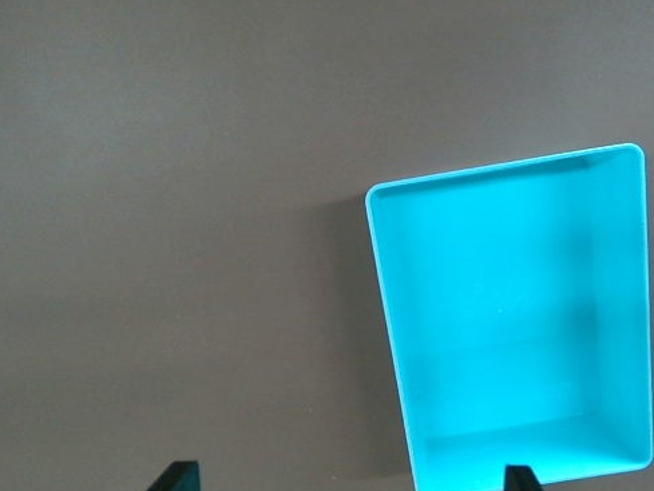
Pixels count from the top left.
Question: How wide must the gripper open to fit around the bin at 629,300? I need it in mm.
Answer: 267 mm

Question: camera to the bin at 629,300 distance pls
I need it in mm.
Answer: 489 mm

